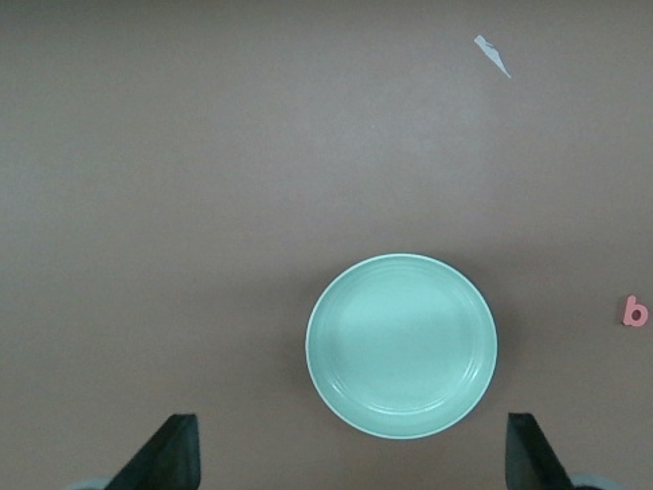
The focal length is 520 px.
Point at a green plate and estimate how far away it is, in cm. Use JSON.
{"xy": [402, 333], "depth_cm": 55.8}
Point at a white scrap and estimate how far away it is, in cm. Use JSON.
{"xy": [480, 40], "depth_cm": 53.6}
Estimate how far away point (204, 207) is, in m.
0.555
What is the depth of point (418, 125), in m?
0.544
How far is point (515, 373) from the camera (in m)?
0.565
